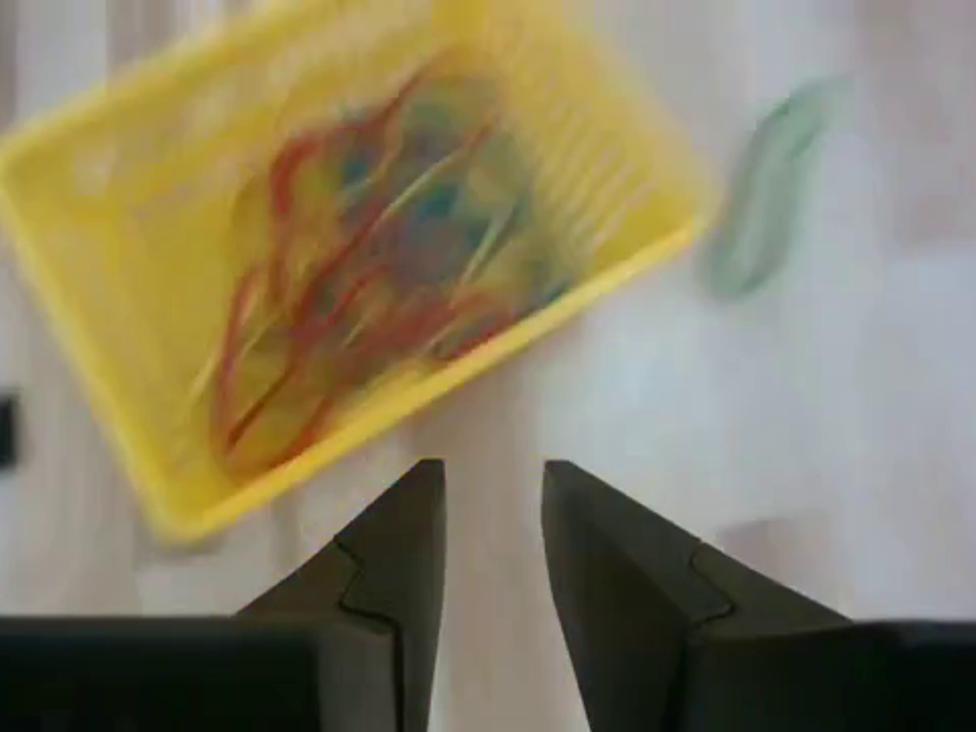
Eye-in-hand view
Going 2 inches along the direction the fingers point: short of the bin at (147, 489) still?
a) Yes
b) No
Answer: b
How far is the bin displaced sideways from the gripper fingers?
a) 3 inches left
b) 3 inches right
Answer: a
